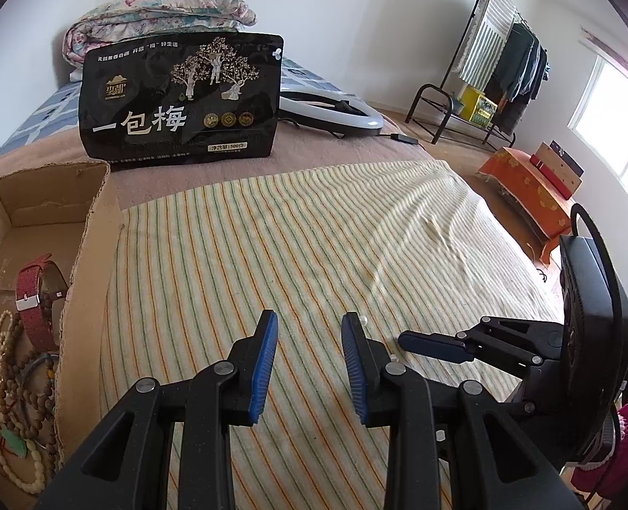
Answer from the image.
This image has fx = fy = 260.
The spot at pixel <375, 187> is how far from the camera (inches)? about 12 inches
The spot at pixel <209, 310> is how far from the camera (inches)? about 6 inches
The spot at pixel <484, 173> is how far from the camera (inches)? about 53 inches
The spot at pixel <232, 204> is how far from the camera (inches)? about 9 inches
The spot at pixel <429, 250> is how far from the camera (inches)? about 10 inches
